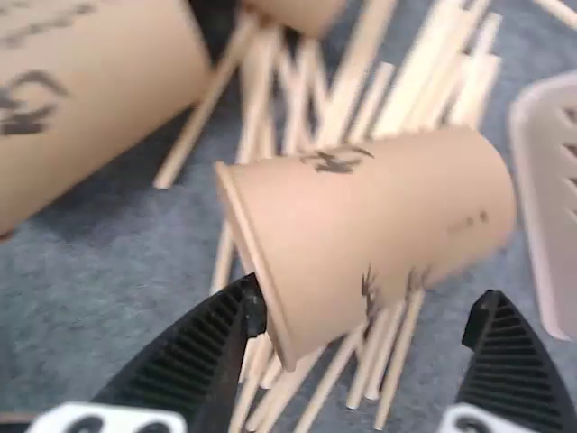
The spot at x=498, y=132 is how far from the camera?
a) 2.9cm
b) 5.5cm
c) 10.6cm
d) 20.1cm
d
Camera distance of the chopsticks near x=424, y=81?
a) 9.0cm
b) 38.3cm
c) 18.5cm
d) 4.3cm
c
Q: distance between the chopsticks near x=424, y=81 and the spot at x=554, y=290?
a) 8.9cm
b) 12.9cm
b
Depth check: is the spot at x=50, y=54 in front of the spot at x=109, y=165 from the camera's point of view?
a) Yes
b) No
a
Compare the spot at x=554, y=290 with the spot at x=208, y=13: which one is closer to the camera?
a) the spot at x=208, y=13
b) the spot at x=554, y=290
a
